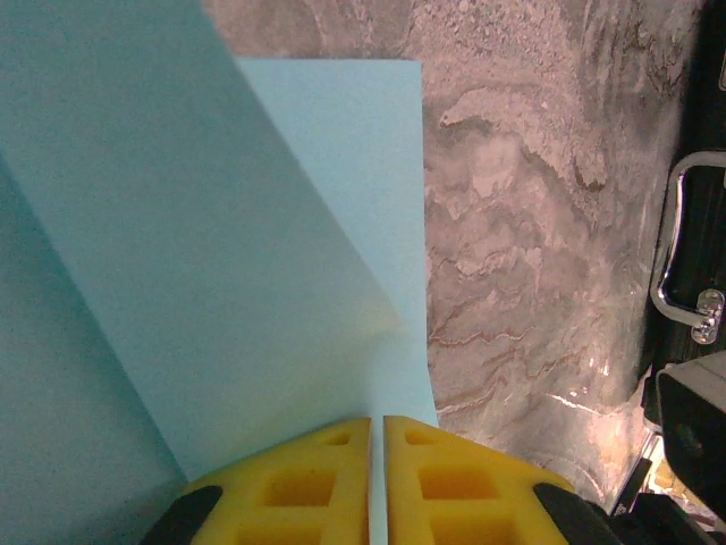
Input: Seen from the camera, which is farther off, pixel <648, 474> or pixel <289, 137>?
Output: Pixel <648, 474> is more distant.
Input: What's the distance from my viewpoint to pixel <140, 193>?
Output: I'd say 0.055 m.
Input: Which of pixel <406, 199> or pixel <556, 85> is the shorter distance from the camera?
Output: Pixel <406, 199> is closest.
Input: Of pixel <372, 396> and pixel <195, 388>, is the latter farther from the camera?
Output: no
